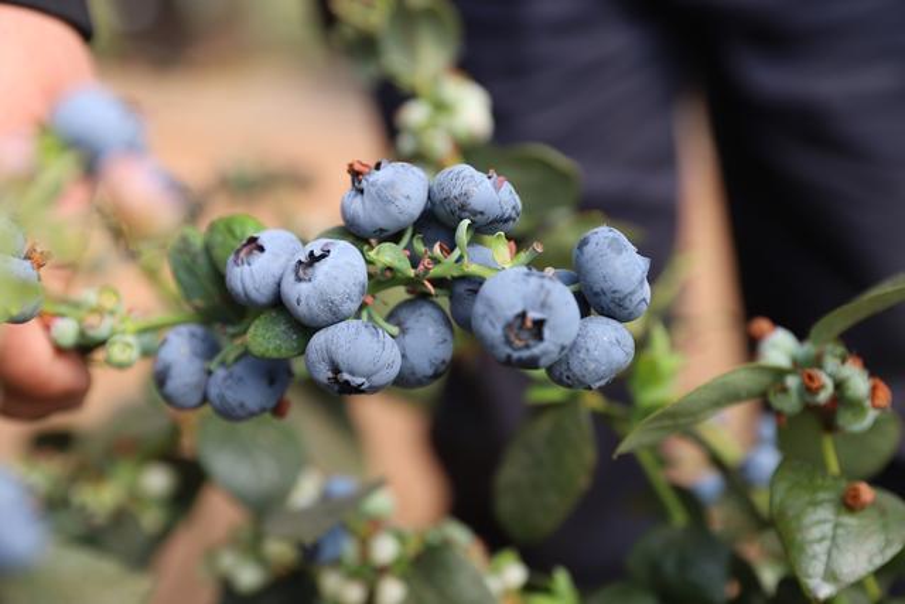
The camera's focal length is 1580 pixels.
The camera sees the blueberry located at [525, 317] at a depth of 25 cm.
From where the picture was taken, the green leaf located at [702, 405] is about 29 cm away.
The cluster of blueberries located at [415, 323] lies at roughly 27 cm from the camera.
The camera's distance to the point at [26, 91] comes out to 36 cm.
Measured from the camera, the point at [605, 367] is 26 cm away.
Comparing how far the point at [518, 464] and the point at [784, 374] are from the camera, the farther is the point at [518, 464].
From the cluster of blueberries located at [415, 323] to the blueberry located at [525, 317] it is 3 cm.
